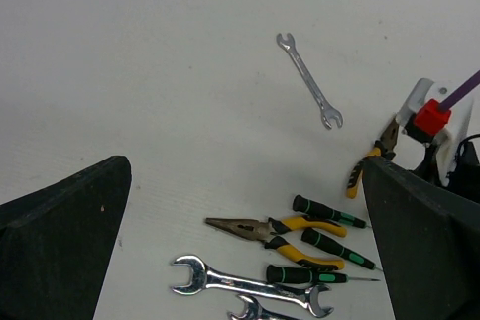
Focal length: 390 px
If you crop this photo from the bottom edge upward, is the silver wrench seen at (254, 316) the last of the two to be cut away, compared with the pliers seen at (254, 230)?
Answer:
no
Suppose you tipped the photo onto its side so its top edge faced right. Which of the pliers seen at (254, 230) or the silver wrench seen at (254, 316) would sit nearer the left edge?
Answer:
the silver wrench
